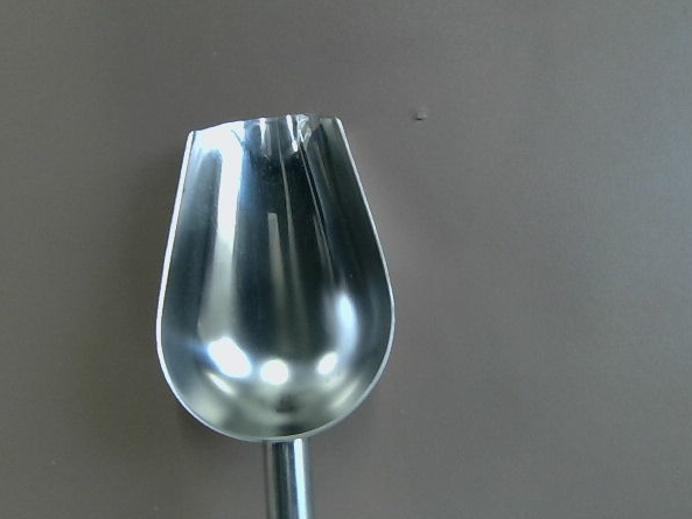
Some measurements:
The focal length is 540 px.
Q1. How far back from the lens is pixel (314, 120)? [cm] Leave out the unit.
A1. 25.7

Q2. How far back from the lens is pixel (214, 378)? [cm] Leave out the unit.
A2. 23.8

Q3. How far back from the lens is pixel (424, 282)? [cm] Leave out the unit.
A3. 26.1

Q4. How far back from the lens is pixel (160, 21)? [cm] Leave out the unit.
A4. 27.5

Q5. How far back from the lens is pixel (350, 419)? [cm] Leave out the unit.
A5. 26.0

